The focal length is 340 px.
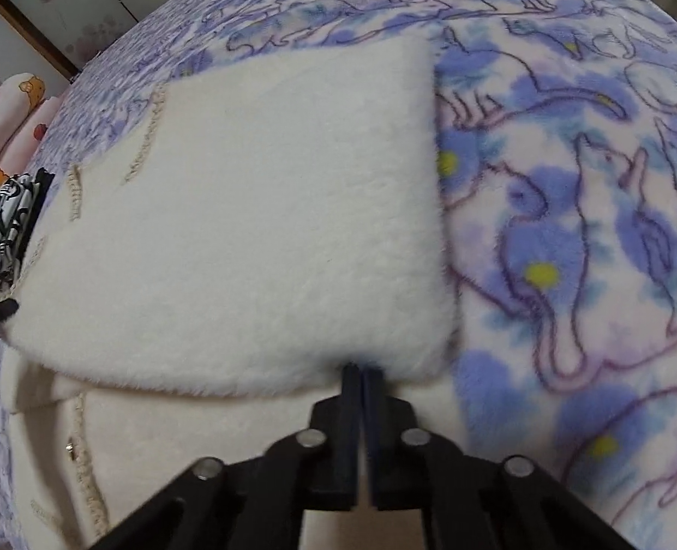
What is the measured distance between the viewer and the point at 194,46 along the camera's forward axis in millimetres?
356

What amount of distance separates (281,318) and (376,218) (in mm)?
57

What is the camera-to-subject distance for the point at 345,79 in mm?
178

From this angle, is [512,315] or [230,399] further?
[230,399]

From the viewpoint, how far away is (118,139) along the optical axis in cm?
32.2

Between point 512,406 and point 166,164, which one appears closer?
point 512,406

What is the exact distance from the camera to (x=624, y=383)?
0.305 ft

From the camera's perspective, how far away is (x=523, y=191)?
0.445 feet

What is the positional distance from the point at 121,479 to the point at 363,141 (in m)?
0.255

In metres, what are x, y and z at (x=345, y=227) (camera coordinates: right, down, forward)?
(0.003, -0.020, 0.141)

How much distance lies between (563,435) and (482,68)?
0.206 m

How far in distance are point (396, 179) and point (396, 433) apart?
105 mm

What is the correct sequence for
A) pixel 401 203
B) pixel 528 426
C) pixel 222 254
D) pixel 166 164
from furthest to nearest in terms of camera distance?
pixel 166 164, pixel 222 254, pixel 401 203, pixel 528 426

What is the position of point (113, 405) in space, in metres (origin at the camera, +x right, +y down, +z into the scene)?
(-0.153, 0.086, 0.175)

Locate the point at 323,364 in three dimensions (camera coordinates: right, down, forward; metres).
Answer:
(-0.006, 0.036, 0.130)

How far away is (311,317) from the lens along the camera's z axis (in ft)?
0.431

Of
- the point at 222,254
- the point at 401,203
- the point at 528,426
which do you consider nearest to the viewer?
the point at 528,426

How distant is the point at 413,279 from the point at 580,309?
0.073 meters

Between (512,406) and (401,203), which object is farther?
(401,203)

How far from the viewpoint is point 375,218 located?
13.7 cm

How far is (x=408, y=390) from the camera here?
123 millimetres

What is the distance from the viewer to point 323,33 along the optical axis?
244mm

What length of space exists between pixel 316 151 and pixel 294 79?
0.080 meters
